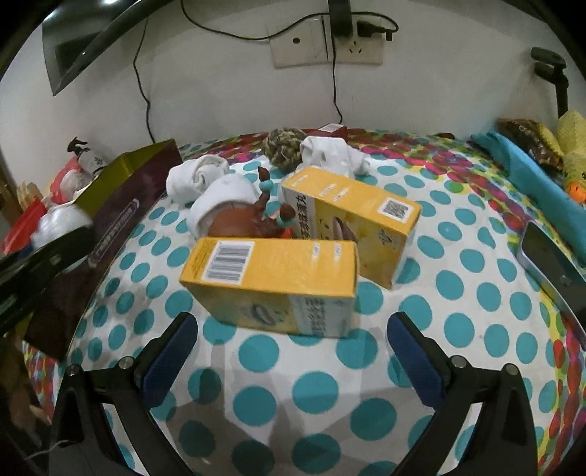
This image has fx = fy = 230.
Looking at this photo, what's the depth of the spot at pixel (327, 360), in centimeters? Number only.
11.4

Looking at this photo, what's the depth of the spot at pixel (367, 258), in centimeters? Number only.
13.1

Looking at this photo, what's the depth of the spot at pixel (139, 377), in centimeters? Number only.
5.4

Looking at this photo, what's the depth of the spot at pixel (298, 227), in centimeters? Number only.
16.1

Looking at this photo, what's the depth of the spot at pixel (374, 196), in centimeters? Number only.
12.2

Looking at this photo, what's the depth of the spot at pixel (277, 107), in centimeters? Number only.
32.8

